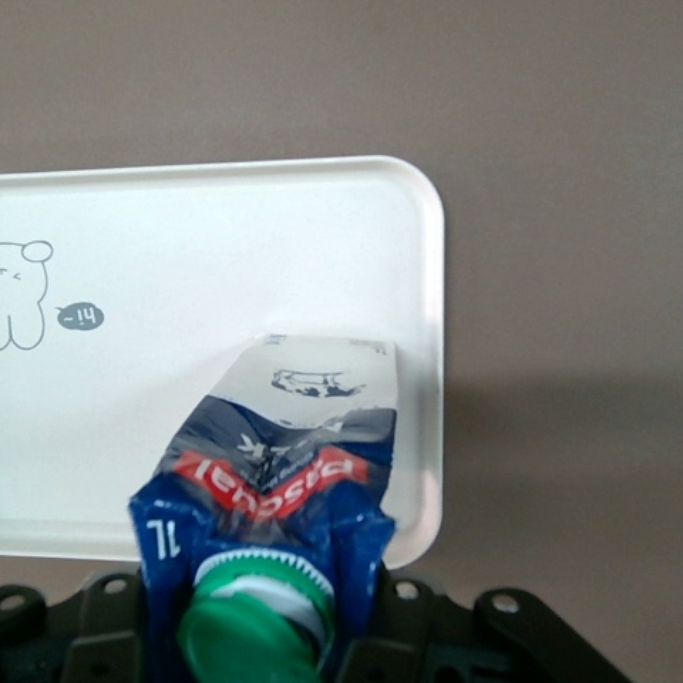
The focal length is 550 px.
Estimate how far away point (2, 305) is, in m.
0.32
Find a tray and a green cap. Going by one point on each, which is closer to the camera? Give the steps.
Tray: pixel (57, 366), depth ≈ 32.0 cm
Green cap: pixel (256, 625), depth ≈ 9.7 cm
Compare the depths: 9.7 < 32.0
Answer: green cap
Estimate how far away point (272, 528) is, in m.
0.11
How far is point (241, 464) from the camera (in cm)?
12.2
